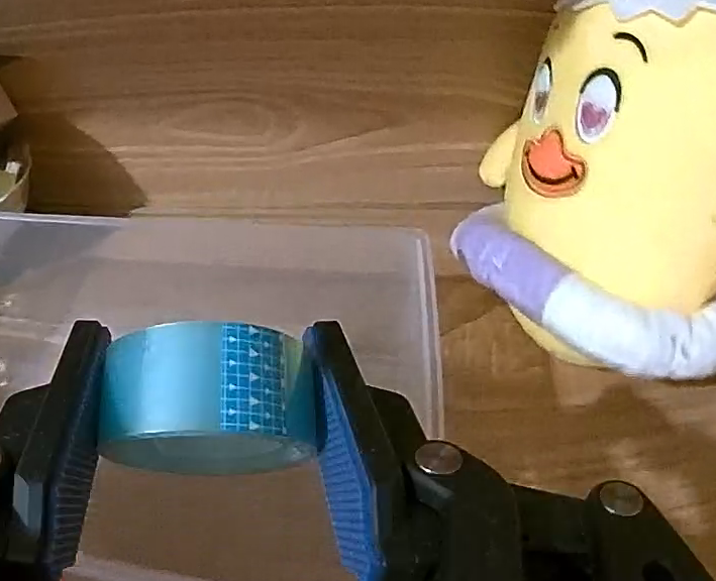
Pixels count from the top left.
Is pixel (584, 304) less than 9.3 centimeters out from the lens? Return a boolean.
false
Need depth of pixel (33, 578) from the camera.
about 6.4 centimeters
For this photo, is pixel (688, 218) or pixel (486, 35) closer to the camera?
pixel (688, 218)
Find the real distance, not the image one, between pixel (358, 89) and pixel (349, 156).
about 4.6 centimeters
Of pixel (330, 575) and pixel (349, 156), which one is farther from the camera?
pixel (349, 156)
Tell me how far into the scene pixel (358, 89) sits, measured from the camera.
about 34.8 centimeters
